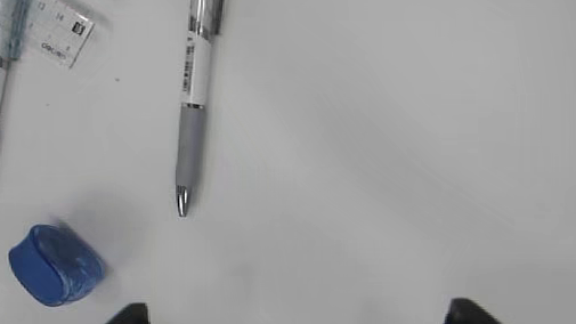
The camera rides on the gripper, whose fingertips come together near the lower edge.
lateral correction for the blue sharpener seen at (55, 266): Left.
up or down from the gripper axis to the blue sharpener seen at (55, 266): Down.
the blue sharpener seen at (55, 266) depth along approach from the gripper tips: 125 mm.
